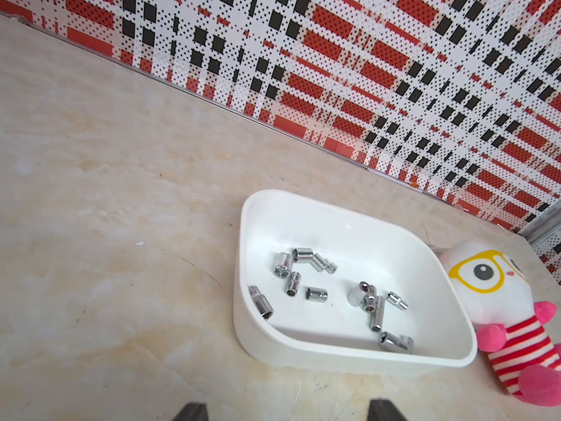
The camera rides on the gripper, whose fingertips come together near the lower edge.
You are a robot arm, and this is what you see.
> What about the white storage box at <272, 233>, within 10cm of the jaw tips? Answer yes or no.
No
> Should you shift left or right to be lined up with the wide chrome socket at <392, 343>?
Looks like right.
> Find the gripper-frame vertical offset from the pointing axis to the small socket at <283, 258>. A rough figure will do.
The gripper should go 6cm down.
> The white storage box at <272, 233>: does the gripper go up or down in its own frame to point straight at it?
Move the gripper down.
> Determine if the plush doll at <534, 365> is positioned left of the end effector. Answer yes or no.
No
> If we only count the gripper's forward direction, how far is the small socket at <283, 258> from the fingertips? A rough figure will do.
The small socket at <283, 258> is 22cm ahead.
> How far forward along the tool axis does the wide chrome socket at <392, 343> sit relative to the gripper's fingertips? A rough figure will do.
Something like 17cm.
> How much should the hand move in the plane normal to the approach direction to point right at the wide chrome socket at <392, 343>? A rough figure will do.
It's 11cm to the right and 13cm down.
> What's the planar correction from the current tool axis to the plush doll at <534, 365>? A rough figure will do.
It's 27cm to the right and 16cm down.
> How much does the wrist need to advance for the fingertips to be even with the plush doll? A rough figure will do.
Looks like 17cm.
